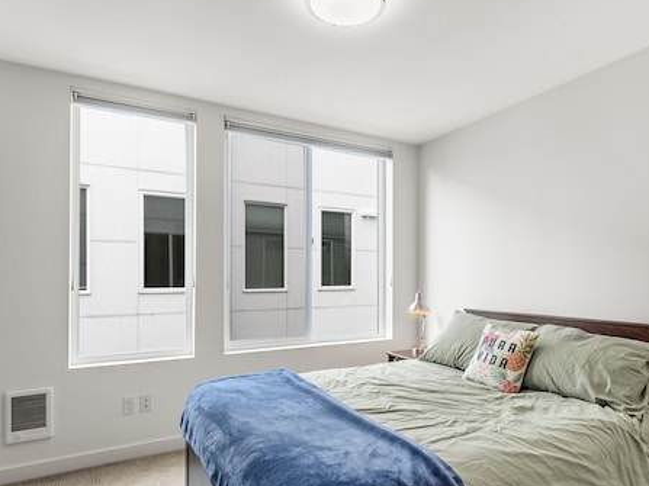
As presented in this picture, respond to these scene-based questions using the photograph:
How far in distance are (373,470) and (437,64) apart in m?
2.36

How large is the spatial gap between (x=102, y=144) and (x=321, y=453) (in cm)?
299

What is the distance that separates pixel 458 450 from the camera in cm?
153

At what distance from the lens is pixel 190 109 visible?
350cm

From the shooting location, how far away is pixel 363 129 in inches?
160

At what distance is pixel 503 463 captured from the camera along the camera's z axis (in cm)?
147

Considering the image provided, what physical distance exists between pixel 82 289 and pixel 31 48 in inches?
60.3

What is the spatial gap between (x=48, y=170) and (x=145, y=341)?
134 centimetres

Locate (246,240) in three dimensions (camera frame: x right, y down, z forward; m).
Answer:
(-0.66, -0.02, 3.99)

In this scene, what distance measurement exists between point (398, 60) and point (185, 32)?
3.94 feet

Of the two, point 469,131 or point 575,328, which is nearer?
point 575,328

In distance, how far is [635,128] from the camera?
2.53m

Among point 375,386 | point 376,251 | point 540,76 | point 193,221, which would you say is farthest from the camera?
point 376,251

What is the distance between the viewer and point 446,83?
119 inches

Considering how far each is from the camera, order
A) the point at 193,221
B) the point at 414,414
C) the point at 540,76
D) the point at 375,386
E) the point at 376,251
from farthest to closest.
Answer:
the point at 376,251 > the point at 193,221 > the point at 540,76 > the point at 375,386 > the point at 414,414

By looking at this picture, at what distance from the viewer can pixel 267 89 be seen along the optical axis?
3278 millimetres

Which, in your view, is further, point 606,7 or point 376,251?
point 376,251

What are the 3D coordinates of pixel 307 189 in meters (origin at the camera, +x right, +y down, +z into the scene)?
(-0.14, -0.47, 4.08)

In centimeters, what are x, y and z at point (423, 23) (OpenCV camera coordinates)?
(52, -113, 235)

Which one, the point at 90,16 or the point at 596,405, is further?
the point at 90,16

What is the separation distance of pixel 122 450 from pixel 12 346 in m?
0.96

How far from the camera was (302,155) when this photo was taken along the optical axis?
4.17 meters

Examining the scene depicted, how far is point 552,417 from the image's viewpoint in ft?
6.07
